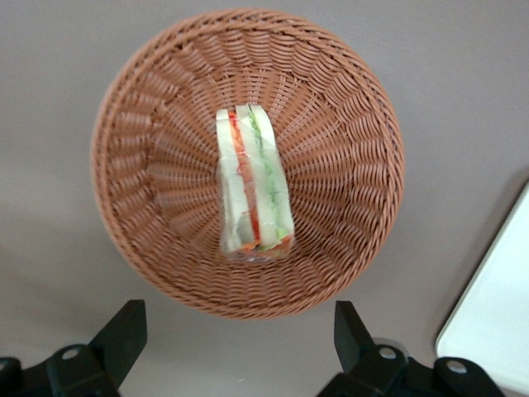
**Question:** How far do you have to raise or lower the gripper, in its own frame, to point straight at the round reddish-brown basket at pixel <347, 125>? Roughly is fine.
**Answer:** 10 cm up.

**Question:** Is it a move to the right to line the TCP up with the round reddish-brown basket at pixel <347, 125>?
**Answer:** Yep.

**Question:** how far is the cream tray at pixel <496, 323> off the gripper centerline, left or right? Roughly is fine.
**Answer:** 29 cm right.

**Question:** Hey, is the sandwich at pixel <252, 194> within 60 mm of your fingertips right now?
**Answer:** Nope.

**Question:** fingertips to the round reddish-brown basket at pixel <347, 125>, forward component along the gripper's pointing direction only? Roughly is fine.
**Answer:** 18 cm.

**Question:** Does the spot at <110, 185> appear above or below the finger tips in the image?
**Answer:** Above.

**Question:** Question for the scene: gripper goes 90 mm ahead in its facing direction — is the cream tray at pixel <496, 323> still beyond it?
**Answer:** Yep.

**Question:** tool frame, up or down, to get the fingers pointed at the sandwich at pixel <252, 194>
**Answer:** Up.

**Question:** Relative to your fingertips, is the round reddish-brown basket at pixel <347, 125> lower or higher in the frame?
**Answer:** Higher.

